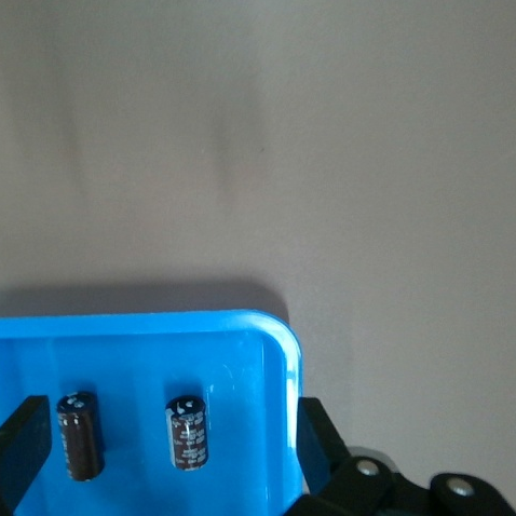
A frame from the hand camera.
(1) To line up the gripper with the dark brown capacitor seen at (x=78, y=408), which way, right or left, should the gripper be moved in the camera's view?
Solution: Left
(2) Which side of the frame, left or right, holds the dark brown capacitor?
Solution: Left
